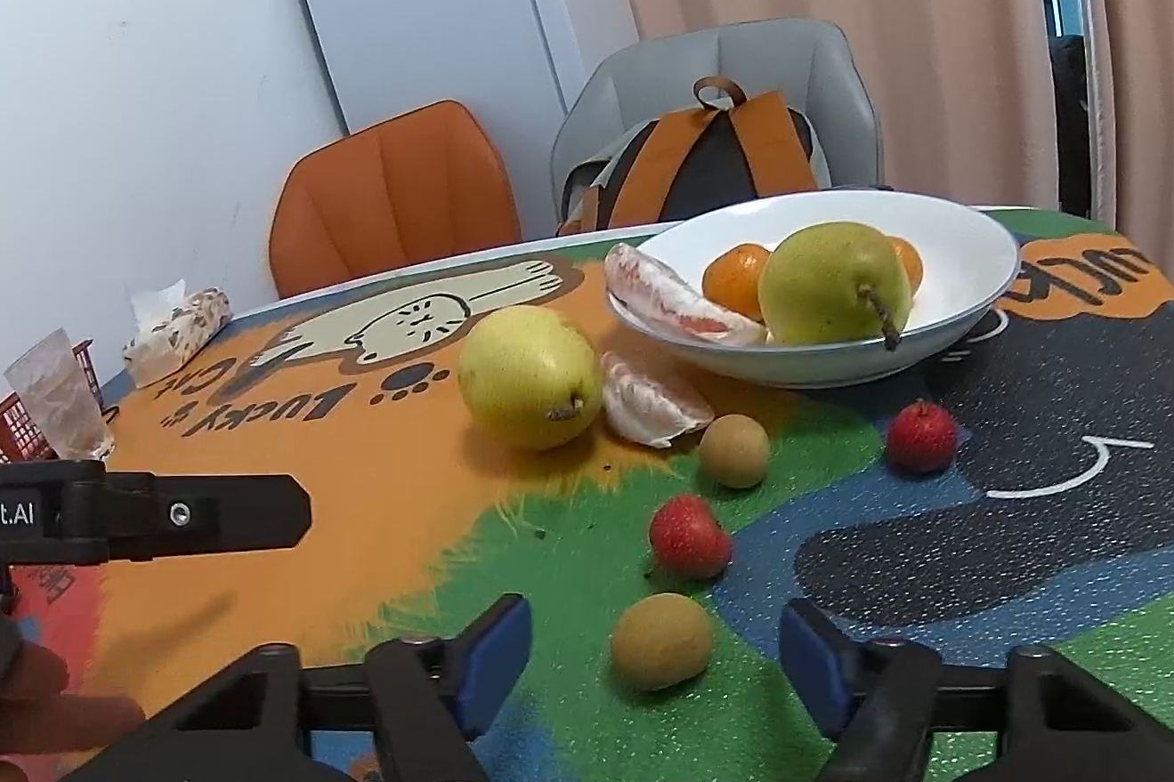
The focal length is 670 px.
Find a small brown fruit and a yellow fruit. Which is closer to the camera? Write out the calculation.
Small brown fruit: pixel (660, 642), depth ≈ 16.0 cm
Yellow fruit: pixel (527, 374), depth ≈ 25.1 cm
Compare the depths: 16.0 < 25.1
Closer to the camera: small brown fruit
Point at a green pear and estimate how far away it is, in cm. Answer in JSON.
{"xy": [834, 281], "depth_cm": 22.3}
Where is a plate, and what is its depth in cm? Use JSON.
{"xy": [972, 257], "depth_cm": 29.8}
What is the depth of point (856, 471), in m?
0.235
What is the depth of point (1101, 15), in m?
0.957
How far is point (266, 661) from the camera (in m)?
0.080
